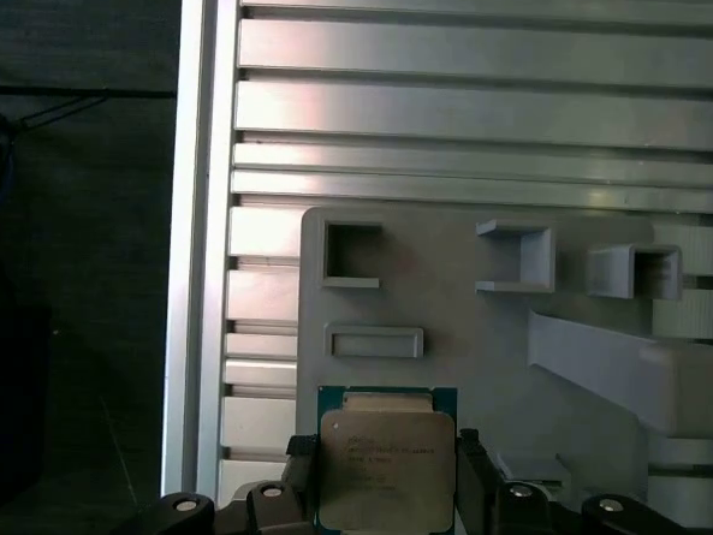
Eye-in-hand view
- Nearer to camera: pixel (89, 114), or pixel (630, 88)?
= pixel (630, 88)
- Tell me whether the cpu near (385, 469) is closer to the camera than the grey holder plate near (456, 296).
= yes
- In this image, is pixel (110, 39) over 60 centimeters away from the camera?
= yes
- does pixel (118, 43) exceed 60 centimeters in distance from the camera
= yes
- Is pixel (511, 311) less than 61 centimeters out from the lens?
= yes
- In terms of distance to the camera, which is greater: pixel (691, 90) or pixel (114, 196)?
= pixel (114, 196)
